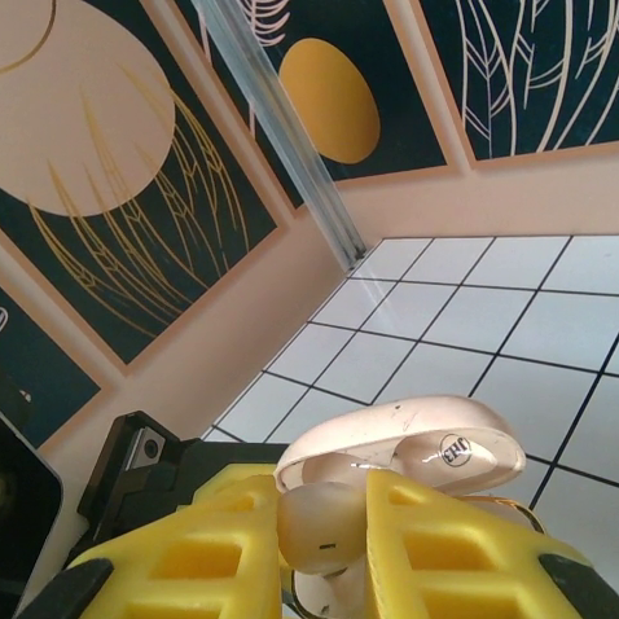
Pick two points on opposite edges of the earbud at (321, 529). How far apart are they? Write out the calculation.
Actual size ≈ 1.5 cm
Endpoints: (321, 483), (321, 574)
Size in the image = 574 - 483 = 91 px
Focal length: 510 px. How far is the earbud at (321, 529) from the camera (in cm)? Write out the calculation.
Distance = focal length × actual size / size in the image = 510 × 1.5 / 91 = 8.4 cm
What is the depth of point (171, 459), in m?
0.168
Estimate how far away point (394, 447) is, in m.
0.102
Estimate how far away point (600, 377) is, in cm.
43.7
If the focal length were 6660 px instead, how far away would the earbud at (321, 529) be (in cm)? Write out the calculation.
Distance = focal length × actual size / size in the image = 6660 × 1.5 / 91 = 109.8 cm
